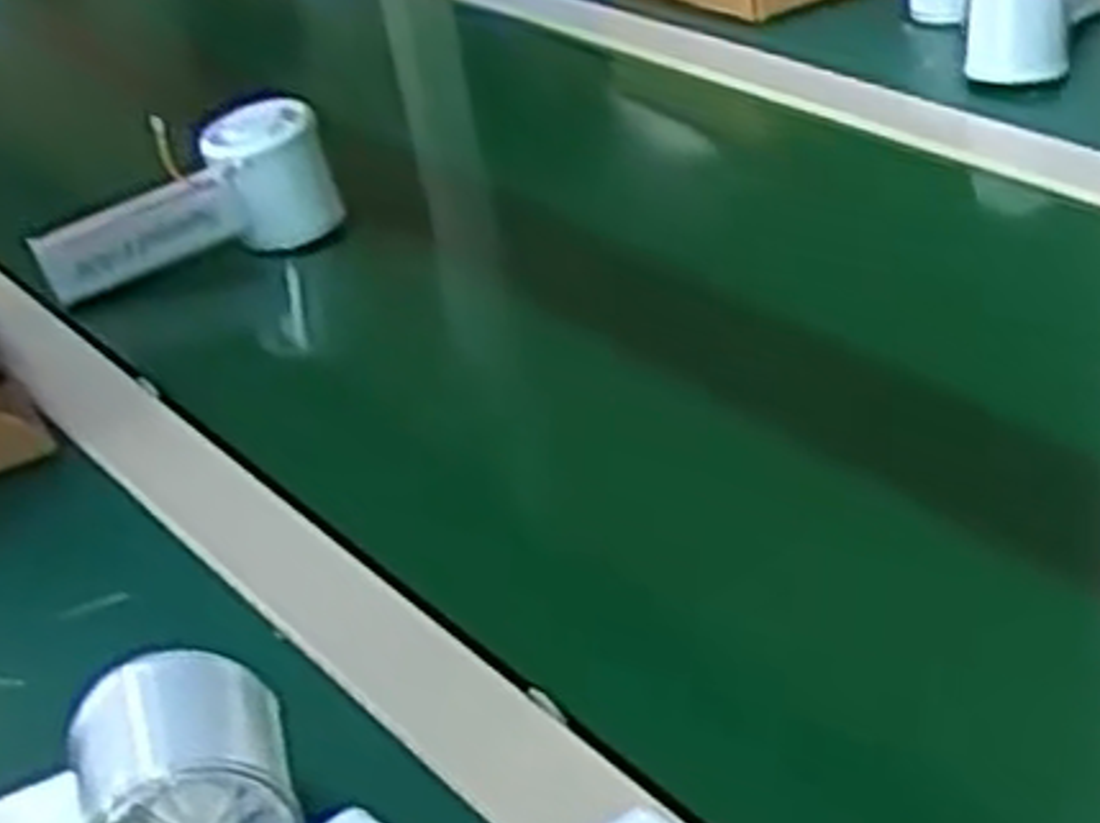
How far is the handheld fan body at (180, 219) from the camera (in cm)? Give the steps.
Opposite edges: (31, 254), (327, 159)
Real size ≈ 15.6 cm
Size in pixels = √((327 - 31)² + (254 - 159)²) = 311 px
Focal length ≈ 1770 px
Distance = focal length · real size / size in pixels = 1770 · 15.6 / 311 = 88.8 cm
